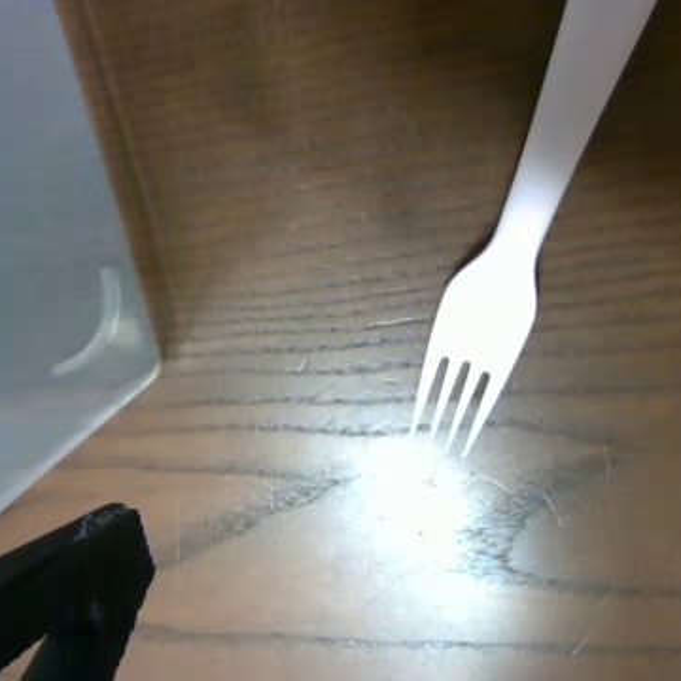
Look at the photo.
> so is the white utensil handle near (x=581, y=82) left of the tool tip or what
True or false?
False.
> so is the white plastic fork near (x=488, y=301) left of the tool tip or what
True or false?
False.
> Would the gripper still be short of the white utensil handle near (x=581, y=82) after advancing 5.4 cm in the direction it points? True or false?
True.
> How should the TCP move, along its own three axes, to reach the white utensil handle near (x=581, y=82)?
Right by 3.6 cm; up by 6.6 cm; forward by 8.8 cm.
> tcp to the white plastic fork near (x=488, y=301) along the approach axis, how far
8.4 cm.
